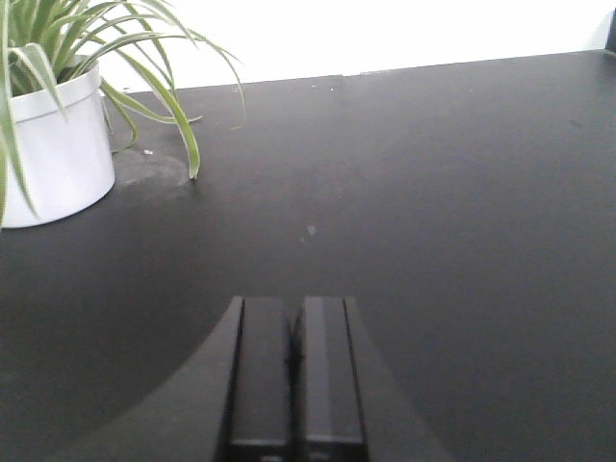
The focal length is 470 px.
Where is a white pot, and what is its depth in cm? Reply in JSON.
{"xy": [64, 153], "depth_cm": 45.2}
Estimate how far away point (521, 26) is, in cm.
85.1
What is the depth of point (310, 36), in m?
0.835
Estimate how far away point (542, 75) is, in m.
0.757
